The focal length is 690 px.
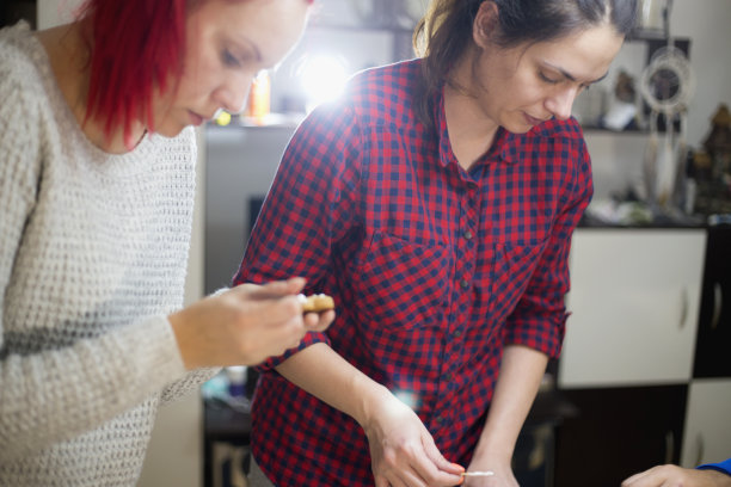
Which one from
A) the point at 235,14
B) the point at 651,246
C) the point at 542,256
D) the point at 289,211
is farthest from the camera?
the point at 651,246

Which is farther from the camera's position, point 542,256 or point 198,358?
point 542,256

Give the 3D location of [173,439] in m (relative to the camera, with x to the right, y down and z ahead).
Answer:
(-0.67, 0.69, 2.40)

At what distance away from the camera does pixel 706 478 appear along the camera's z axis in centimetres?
112

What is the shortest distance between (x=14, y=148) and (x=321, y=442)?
2.28 ft

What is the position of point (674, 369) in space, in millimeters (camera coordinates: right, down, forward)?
(1261, 515, 2805)

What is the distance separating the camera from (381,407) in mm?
1006

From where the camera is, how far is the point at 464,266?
1.15 metres

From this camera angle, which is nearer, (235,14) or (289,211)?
(235,14)

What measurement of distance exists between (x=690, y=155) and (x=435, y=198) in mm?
2149

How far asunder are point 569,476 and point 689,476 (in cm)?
180

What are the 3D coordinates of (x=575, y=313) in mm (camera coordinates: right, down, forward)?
(822, 274, 2691)

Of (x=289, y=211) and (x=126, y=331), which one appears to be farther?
(x=289, y=211)

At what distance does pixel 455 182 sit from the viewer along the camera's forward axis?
1.15m

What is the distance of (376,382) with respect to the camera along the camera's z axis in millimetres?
1111

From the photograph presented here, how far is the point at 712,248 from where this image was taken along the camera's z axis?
2717mm

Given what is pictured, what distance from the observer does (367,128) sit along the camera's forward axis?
108cm

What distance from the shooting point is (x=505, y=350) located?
132cm

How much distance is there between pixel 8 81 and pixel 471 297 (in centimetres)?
75

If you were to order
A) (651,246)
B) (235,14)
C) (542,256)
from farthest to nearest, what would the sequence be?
(651,246), (542,256), (235,14)

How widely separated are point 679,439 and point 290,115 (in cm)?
208

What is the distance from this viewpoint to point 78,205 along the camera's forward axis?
2.68 feet

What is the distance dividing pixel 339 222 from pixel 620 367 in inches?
80.9
